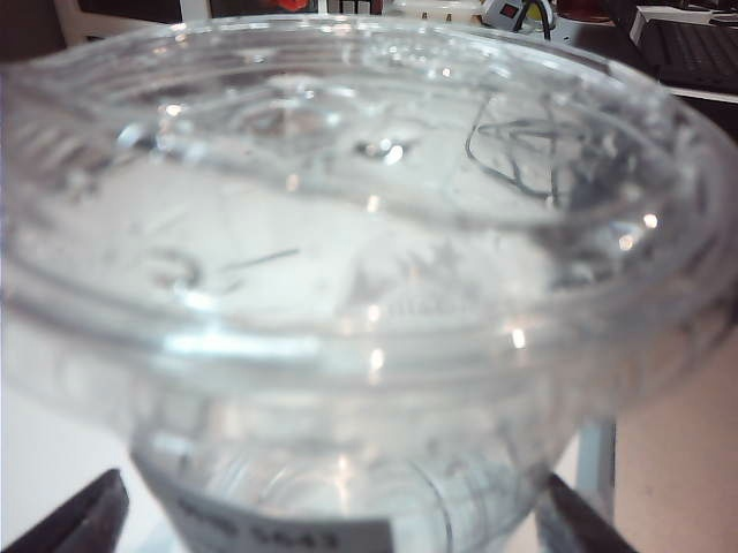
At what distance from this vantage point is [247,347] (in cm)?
20.5

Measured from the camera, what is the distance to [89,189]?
0.30 m

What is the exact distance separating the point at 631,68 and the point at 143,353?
0.56 metres

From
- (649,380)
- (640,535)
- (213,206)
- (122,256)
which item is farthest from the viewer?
(213,206)

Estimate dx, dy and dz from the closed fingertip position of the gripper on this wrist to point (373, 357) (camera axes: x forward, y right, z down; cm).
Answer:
(10.6, 0.7, -0.7)

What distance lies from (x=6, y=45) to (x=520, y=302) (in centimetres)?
40.9

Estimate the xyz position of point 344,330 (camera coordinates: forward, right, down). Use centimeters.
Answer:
(21.6, -1.4, 2.2)

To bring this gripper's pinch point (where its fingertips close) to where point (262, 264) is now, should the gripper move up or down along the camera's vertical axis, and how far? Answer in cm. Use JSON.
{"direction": "up", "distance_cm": 4.4}

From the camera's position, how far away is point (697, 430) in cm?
15.4

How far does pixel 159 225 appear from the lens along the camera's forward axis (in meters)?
0.28

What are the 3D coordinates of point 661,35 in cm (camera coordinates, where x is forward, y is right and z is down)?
(65.3, 35.1, -30.2)

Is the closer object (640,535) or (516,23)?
(640,535)

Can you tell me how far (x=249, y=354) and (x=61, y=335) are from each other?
7.5 centimetres

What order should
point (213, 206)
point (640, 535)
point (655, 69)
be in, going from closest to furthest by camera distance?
1. point (640, 535)
2. point (213, 206)
3. point (655, 69)

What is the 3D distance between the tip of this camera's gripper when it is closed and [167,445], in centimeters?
9.7

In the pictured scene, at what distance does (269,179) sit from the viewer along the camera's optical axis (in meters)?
0.33

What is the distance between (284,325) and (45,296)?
105 millimetres

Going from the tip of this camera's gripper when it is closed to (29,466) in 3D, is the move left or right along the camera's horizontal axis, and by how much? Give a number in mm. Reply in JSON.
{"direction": "left", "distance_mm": 98}

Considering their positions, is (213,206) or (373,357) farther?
(213,206)

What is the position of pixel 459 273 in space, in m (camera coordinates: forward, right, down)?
(0.253, 0.039, -0.002)

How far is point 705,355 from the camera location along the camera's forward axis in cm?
18.0

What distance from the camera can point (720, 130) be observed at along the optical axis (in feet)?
1.34

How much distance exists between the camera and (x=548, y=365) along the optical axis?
202 millimetres

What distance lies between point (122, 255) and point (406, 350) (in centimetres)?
14.8

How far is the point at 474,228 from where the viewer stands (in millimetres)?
287
